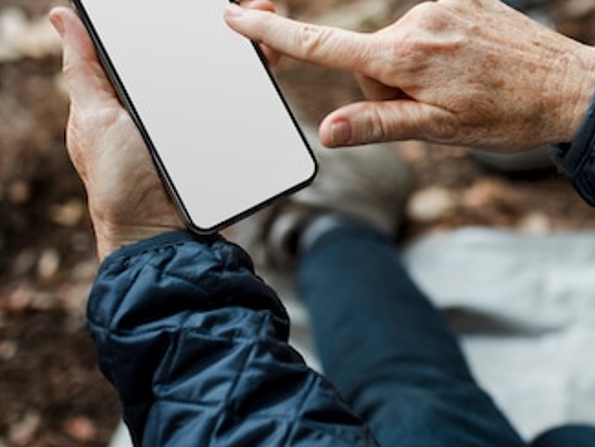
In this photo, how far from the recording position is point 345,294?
195 cm

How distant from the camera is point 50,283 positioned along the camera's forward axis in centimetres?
254

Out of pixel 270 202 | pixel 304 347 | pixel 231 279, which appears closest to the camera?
pixel 231 279

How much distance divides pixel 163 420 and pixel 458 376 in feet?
2.31

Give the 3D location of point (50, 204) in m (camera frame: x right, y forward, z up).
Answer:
(-0.60, 2.69, 0.05)

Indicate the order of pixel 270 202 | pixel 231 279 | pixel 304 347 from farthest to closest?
pixel 304 347 → pixel 270 202 → pixel 231 279

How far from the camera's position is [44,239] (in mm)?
2622

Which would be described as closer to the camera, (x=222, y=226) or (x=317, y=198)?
(x=222, y=226)

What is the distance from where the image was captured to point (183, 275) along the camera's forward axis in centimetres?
121

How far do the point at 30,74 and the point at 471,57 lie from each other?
202 centimetres

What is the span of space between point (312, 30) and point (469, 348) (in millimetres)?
1059

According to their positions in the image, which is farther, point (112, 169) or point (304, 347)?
point (304, 347)

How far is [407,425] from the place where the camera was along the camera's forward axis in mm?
1542

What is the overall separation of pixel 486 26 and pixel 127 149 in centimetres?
47

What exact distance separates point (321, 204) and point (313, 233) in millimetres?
63

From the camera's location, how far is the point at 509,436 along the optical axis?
1559mm

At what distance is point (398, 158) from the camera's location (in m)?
2.44

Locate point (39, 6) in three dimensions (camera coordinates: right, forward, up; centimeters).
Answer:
(-78, 332, 66)

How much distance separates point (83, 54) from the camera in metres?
1.38

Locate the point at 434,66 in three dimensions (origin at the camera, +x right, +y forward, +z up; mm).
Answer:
(164, 1264, 187)

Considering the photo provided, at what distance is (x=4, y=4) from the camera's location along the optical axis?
132 inches

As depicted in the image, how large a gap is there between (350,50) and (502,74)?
0.61 feet
